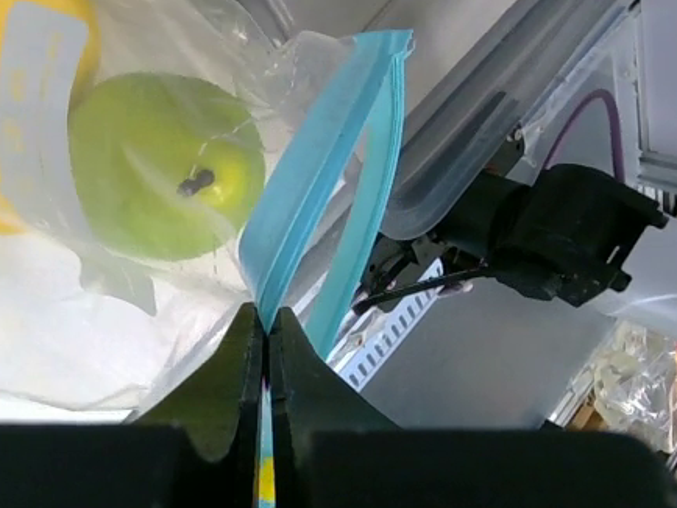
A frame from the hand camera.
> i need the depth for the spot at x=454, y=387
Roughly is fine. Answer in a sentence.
The spot at x=454, y=387 has a depth from the camera of 63 cm.
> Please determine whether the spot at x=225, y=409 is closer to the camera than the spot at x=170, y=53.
Yep.
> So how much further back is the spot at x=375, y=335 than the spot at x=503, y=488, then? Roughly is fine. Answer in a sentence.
In this image, the spot at x=375, y=335 is behind the spot at x=503, y=488 by roughly 47 cm.
